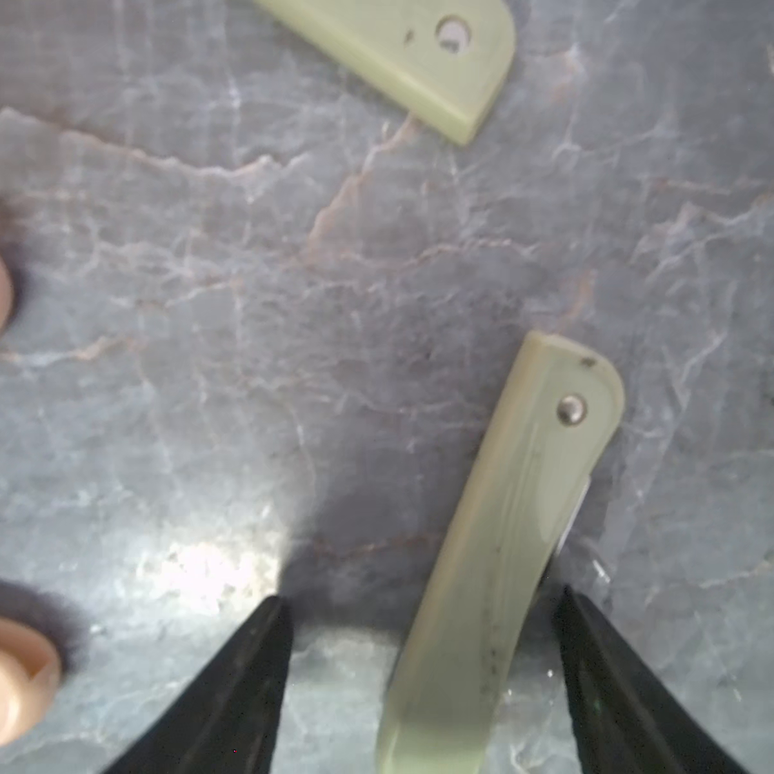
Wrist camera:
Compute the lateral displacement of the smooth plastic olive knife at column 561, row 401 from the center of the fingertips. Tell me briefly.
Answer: Close to 0.026m right.
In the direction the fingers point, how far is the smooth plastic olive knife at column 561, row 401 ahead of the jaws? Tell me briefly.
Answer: 0.007m.
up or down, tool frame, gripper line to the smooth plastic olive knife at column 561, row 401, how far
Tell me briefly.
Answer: Jog 0.049m up.
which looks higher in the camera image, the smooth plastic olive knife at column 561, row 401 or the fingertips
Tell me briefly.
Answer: The smooth plastic olive knife at column 561, row 401 is higher in the camera image.
